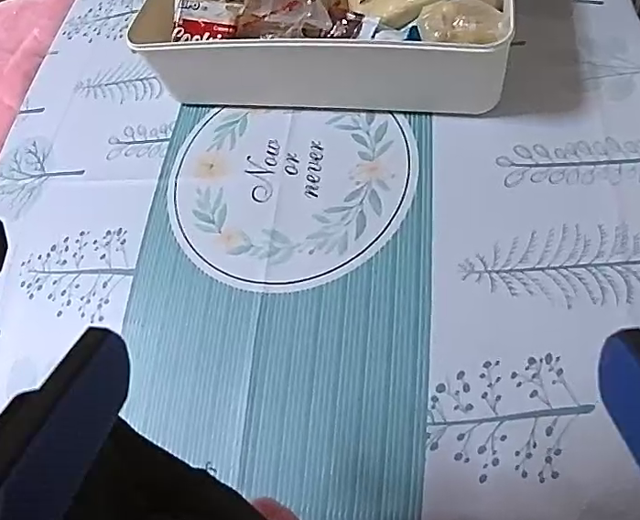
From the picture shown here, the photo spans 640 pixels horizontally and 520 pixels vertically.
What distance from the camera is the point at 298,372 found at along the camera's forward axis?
371mm

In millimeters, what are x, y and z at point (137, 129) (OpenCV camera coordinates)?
(-170, -116, 494)

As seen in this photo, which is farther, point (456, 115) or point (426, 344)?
point (456, 115)

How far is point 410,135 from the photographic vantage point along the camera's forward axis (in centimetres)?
42.5

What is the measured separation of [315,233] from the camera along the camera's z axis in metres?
0.409

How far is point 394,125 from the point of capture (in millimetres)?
432

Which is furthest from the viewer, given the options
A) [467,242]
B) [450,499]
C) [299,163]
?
[299,163]

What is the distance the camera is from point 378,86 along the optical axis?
40.5 cm

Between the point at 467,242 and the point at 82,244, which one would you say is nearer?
the point at 467,242

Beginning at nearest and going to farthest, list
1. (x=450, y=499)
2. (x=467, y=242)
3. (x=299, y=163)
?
1. (x=450, y=499)
2. (x=467, y=242)
3. (x=299, y=163)

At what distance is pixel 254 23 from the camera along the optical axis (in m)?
0.424

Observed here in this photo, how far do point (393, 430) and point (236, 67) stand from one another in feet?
0.946

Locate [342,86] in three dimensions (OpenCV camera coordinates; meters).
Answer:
(0.017, -0.131, 0.414)

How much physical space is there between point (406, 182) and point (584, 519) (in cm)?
26.7

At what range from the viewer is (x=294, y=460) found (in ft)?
1.143

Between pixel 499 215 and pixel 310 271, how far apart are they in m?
0.139

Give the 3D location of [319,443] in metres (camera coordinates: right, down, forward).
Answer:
(-0.002, 0.118, 0.349)

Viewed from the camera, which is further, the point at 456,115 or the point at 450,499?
the point at 456,115

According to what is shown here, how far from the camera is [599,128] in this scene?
1.284ft

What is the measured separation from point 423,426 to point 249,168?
238 mm

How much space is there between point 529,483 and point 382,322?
0.143 meters

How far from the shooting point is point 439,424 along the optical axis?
33.8 cm

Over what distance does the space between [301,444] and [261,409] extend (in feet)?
0.118
